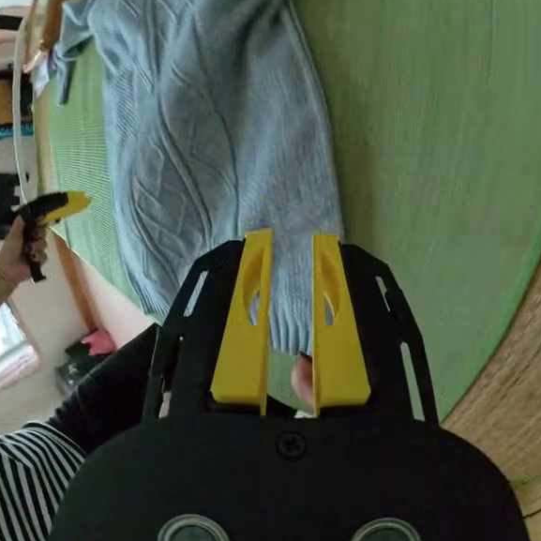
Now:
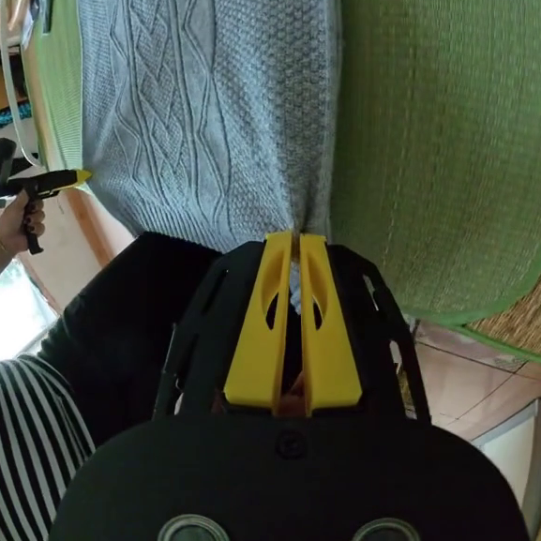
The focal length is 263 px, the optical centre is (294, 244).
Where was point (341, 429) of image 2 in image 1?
on the gripper
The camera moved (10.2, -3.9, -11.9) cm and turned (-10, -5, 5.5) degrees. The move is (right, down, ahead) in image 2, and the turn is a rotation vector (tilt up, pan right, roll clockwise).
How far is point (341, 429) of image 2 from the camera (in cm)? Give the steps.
Same point in image 1: it moves with the camera, so can't triangulate
Depth by eye ≈ 4.7 cm
